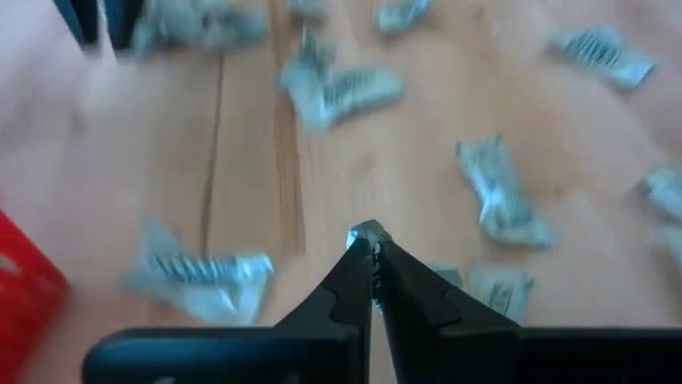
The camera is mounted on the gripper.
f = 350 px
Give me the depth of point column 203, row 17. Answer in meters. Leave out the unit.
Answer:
0.243
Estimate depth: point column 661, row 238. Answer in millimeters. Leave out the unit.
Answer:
142
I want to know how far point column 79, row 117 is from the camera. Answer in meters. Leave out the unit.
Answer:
0.203
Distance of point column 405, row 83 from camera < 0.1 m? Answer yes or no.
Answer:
No.
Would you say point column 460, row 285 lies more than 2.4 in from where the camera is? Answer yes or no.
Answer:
Yes.
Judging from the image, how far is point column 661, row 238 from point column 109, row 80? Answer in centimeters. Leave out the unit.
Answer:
30.8
